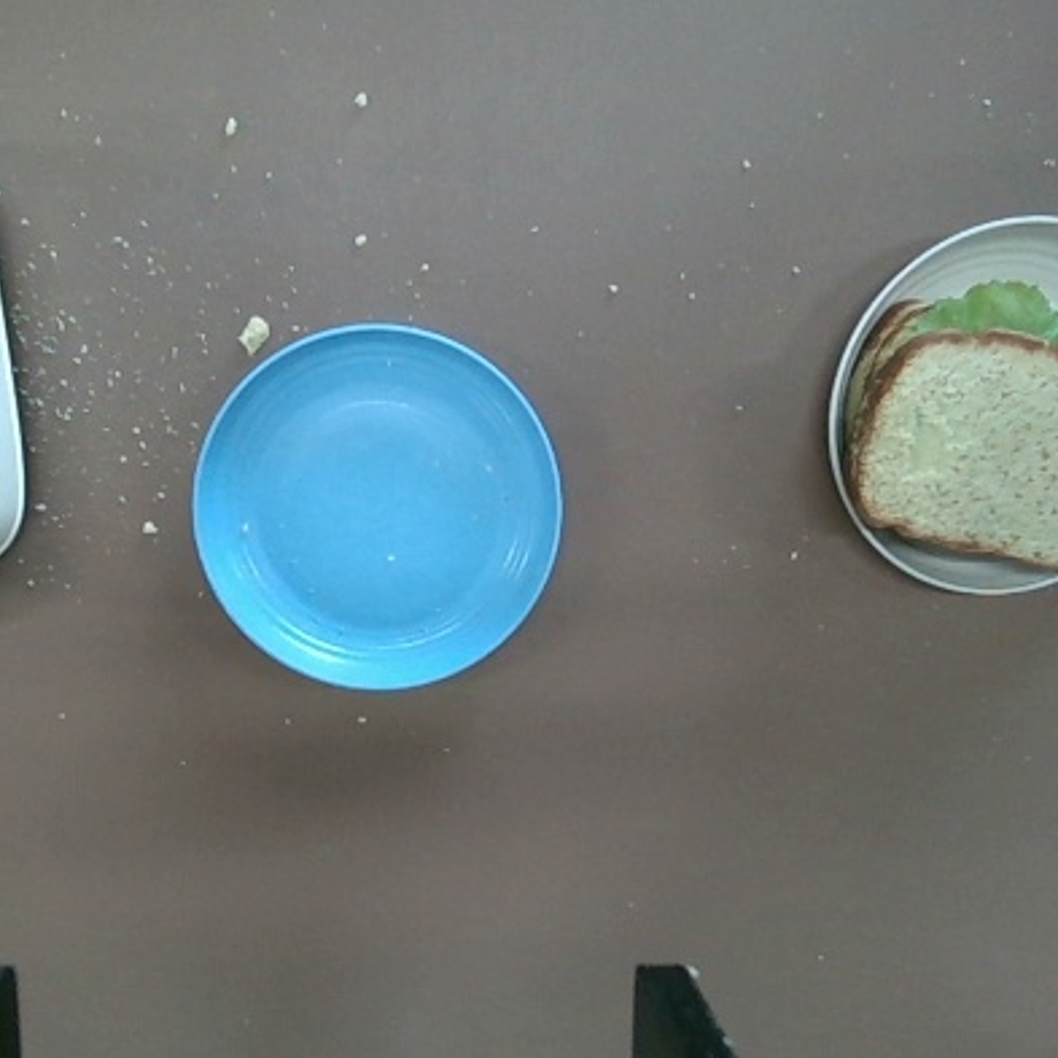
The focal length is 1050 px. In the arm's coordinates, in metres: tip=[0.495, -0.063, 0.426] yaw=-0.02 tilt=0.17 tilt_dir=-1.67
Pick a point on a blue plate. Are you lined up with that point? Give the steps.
Blue plate: pixel (378, 480)
Where the gripper would land: (387, 506)
Gap right in the image ~ -0.004 m
Gap up in the image ~ 0.014 m
Image right, in the arm's axes = (cos(yaw), sin(yaw)) = (cos(-0.02), sin(-0.02)) = (1.000, -0.020)
Image up, in the arm's axes = (-sin(yaw), cos(yaw)) = (0.020, 1.000)
Move = gap right * image right + gap up * image up = -0.004 * (1.000, -0.020) + 0.014 * (0.020, 1.000) = (-0.004, 0.014) m
New position = tip + move = (0.495, -0.063) + (-0.004, 0.014) = (0.491, -0.049) m
Length of the move = sqrt((-0.004)**2 + 0.014**2) = 0.015 m
Lined up (within 0.02 m)? 0.015 < 0.02, so yes
